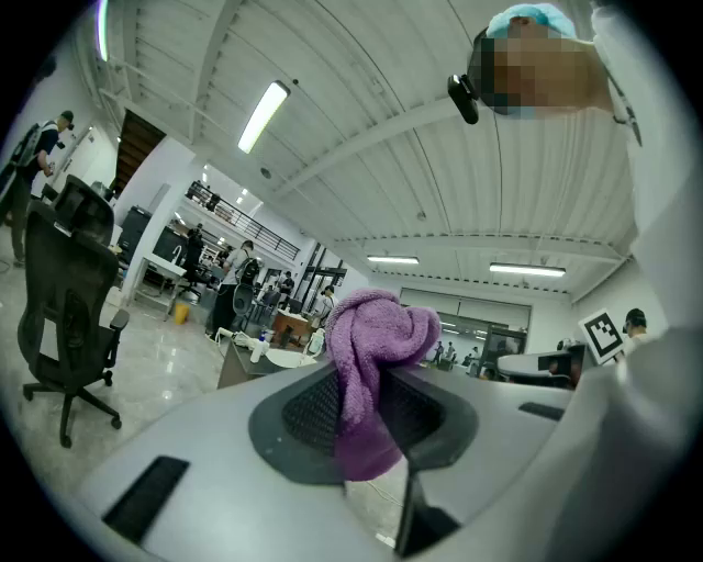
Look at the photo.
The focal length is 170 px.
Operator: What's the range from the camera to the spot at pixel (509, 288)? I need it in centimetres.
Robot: 301.1 centimetres
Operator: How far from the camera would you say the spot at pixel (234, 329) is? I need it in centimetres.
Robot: 269.4 centimetres
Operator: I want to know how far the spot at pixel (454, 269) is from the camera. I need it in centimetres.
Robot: 341.4 centimetres
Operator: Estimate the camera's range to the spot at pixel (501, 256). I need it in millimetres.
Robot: 2291 millimetres
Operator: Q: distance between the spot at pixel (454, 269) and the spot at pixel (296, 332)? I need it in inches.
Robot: 148.6 inches
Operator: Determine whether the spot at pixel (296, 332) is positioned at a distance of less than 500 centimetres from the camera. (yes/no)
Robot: yes
